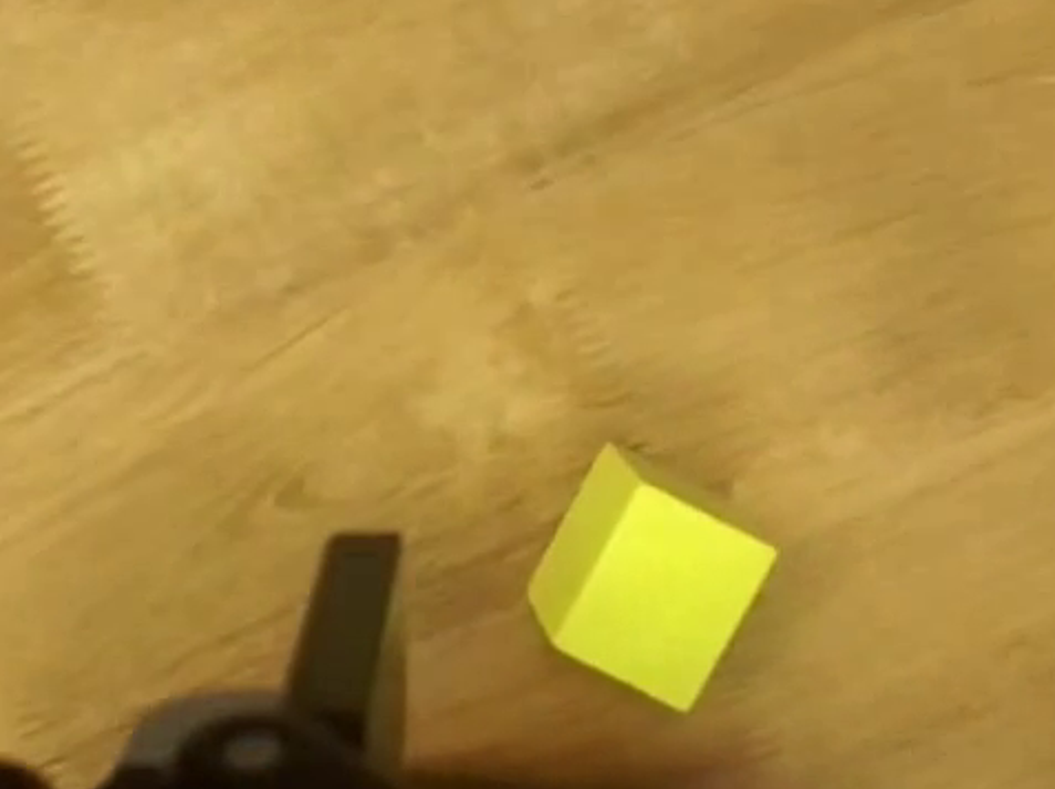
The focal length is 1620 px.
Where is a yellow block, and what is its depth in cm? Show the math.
Position in the image: (662, 595)
Endpoints: (556, 530), (733, 635)
Size in the image = sqrt((733 - 556)^2 + (635 - 530)^2) = 206 px
True size: about 3.8 cm
Distance from the camera = focal length * true size / size in the image = 1620 * 3.8 / 206 = 29.9 cm
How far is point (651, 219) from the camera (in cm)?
30.4
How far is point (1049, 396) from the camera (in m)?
0.31
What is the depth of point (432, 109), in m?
0.30
